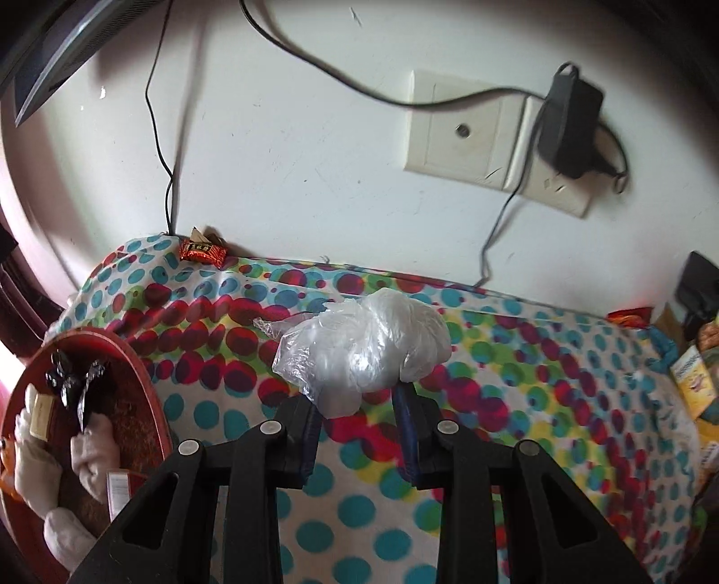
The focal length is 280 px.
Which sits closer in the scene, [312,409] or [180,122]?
[312,409]

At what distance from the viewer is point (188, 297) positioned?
0.262 metres

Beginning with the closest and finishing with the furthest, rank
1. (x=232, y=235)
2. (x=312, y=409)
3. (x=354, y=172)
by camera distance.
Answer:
(x=312, y=409), (x=354, y=172), (x=232, y=235)

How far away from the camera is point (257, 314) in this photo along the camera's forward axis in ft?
0.815

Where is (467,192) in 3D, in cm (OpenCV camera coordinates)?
(9.2, -9.5, 20.7)

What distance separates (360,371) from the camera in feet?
0.325

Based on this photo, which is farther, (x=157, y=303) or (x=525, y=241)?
(x=157, y=303)

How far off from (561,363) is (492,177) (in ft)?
0.618

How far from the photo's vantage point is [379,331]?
104mm

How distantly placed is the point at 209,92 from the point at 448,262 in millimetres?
287

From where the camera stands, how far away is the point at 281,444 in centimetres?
7.6

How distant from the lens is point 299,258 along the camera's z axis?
11.95 inches

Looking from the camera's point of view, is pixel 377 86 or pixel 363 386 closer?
pixel 363 386

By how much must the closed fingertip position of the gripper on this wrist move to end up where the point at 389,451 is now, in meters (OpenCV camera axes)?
(0.021, 0.065, 0.044)

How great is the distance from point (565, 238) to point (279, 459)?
285 mm

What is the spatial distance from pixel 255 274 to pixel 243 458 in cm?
24.8

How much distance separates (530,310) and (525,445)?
24.2 centimetres

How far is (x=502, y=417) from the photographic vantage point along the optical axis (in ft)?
0.614

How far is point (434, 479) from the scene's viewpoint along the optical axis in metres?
0.066

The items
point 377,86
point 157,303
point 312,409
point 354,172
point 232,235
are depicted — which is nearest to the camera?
point 312,409

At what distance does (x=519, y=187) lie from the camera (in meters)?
0.183

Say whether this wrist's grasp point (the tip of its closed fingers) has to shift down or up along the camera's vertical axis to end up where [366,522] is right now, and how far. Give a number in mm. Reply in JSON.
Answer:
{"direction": "down", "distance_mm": 104}

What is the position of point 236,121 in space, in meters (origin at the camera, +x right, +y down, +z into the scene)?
(-0.110, -0.165, 0.191)

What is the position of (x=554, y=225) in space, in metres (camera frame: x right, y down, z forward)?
(0.182, -0.074, 0.203)

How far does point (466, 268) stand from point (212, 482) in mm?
271

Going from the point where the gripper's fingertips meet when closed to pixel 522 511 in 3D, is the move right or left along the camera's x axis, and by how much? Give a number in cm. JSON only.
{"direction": "right", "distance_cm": 4.0}

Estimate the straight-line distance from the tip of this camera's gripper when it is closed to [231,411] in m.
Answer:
0.117
